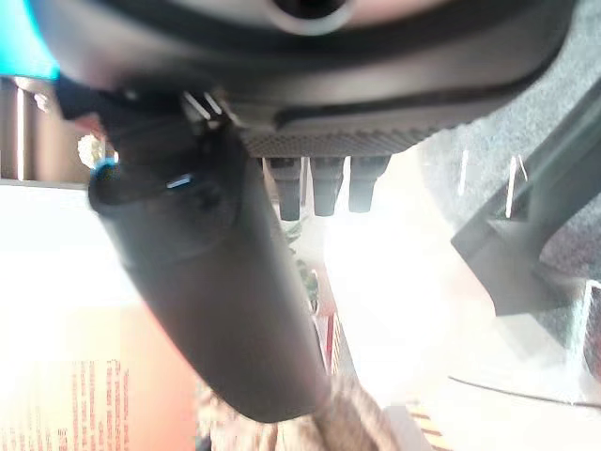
**I want the one farther from the camera, the surface at column 7, row 348 or the surface at column 95, row 46.**
surface at column 7, row 348

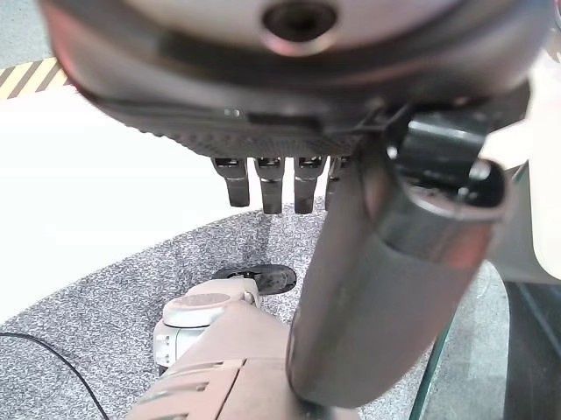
**I want the one farther from the camera, the surface at column 152, row 307 or the surface at column 333, row 381.**
surface at column 152, row 307

